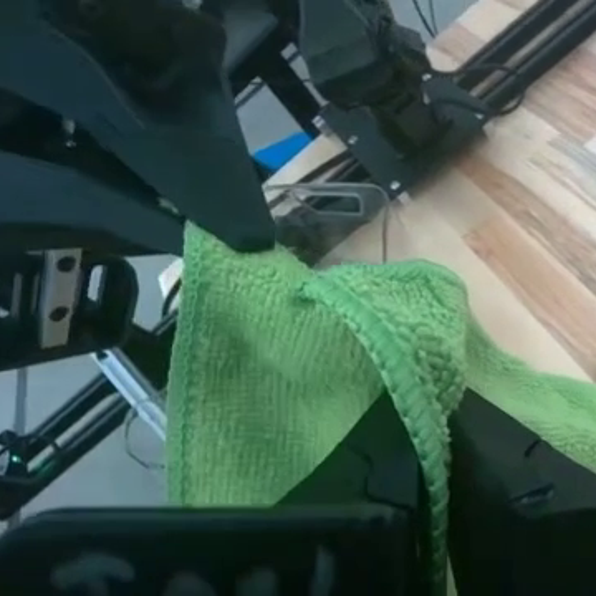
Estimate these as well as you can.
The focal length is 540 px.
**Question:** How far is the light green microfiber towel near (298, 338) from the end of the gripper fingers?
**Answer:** 2.7 cm

